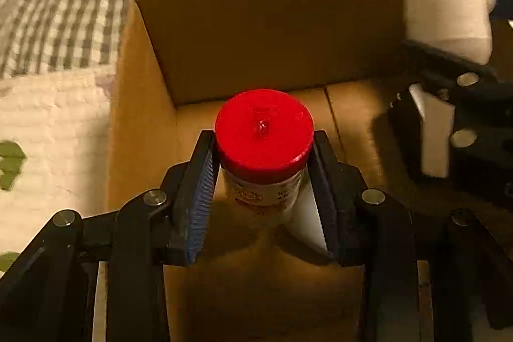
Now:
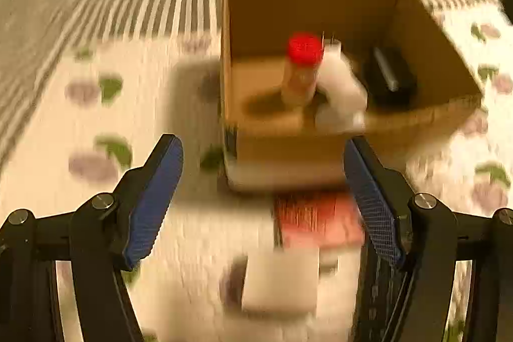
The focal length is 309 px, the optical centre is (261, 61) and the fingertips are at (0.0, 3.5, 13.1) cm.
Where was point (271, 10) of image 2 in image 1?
[226, 27]
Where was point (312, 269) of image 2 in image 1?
out of view
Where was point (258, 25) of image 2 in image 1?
[206, 54]
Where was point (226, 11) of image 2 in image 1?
[130, 42]
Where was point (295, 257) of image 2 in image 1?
out of view
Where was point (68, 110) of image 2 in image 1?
out of view
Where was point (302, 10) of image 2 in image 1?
[285, 21]
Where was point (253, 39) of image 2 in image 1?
[202, 78]
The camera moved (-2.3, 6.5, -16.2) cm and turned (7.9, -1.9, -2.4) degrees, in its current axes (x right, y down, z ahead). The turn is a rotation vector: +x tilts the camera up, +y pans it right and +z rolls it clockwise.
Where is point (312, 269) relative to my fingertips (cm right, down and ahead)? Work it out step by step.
Same point in image 1: out of view, so can't triangulate
Estimated depth ≈ 17.8 cm
Right of the camera ≈ 3.5 cm
Down from the camera ≈ 14.5 cm
Offset = (right, down, depth) − fingertips = (3.5, 14.5, 17.8) − (0.0, 3.5, 13.1) = (3.5, 11.0, 4.7) cm
Between the fingers? no
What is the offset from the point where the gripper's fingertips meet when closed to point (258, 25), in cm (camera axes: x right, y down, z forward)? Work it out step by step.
Same point in image 1: (206, 54)
Lens distortion: small
With the camera's turn undone = (206, 54) rotated by (-7.9, 1.9, 2.4) degrees = (216, 95)
Parallax in y = 95 − 25 = 70 px
Pixels from centre = 95 − 61 = 34 px
Depth = (focal length × move down − pixels from centre × move ahead) ÷ parallax = (309 × 6.5 − 34 × (-16.2)) ÷ 70 = (2008.5 − (-550.8)) ÷ 70 = 2559.3 ÷ 70 = 36.6 cm
Right of the camera = (x − centre x) × depth ÷ focal length = (258 − 261) × 36.6 ÷ 309 = -0.4 cm
Down from the camera = (y − centre y) × depth ÷ focal length = (25 − 61) × 36.6 ÷ 309 = -4.3 cm
Offset = (right, down, depth) − fingertips = (-0.4, -4.3, 36.6) − (0.0, 3.5, 13.1) = (-0.4, -7.8, 23.5) cm
Between the fingers? no
